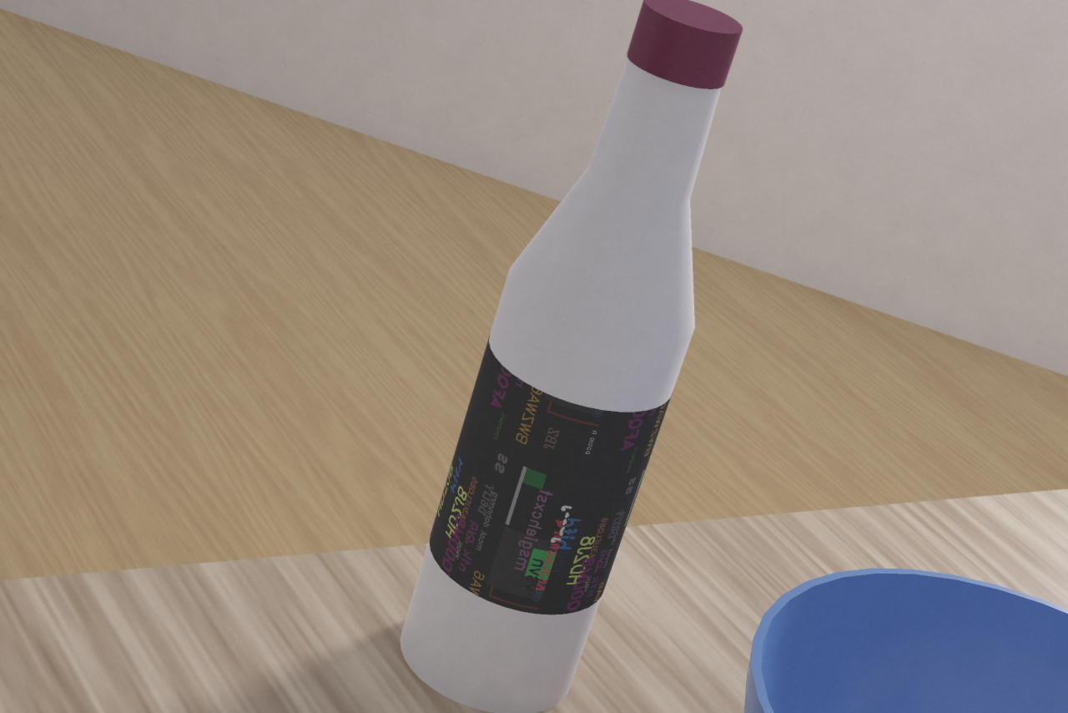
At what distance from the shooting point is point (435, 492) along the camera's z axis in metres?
2.628

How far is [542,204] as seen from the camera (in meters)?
3.734

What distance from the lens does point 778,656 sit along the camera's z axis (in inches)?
23.83

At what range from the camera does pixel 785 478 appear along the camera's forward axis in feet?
9.711

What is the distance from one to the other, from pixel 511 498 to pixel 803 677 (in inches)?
4.48

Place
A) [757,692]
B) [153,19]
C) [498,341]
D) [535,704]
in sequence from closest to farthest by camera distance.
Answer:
[757,692], [498,341], [535,704], [153,19]

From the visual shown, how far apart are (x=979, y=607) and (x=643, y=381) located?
0.155 metres

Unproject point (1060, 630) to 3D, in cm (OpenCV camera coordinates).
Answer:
(17.6, 9.2, 64.7)

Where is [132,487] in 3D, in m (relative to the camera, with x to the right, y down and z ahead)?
(-0.504, 0.165, 2.426)

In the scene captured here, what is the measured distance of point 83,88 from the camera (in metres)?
3.610

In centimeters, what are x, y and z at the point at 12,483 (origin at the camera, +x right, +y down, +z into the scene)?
(-63.6, 15.5, 236.0)

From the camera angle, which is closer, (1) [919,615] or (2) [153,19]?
(1) [919,615]

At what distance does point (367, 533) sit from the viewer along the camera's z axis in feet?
8.154

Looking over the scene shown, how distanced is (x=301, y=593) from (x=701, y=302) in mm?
2880

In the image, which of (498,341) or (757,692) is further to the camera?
(498,341)

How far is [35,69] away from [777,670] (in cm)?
324.8

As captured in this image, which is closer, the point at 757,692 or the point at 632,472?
the point at 757,692

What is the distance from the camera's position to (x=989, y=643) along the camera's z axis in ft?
2.137

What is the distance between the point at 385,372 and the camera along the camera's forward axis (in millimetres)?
2906

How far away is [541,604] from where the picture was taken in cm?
61.0

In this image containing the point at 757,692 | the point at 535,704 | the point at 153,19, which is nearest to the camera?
the point at 757,692

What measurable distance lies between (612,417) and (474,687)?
0.348ft

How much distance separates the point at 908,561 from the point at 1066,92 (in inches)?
112.85
